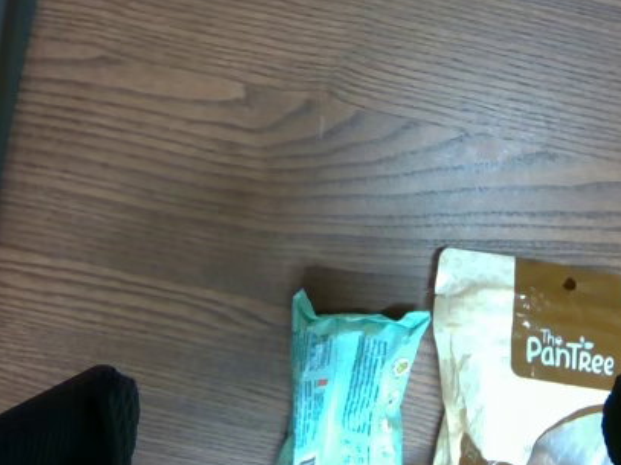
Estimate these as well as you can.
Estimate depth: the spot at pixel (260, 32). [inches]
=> Close to 11.3 inches.
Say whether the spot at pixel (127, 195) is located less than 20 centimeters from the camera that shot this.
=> No
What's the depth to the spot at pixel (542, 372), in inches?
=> 10.1 inches from the camera.
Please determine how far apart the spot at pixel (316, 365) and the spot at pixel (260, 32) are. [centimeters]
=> 19.0 centimeters or so.
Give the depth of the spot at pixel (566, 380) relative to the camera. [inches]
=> 10.1 inches, roughly.
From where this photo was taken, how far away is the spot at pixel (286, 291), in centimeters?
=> Close to 29.9 centimeters.
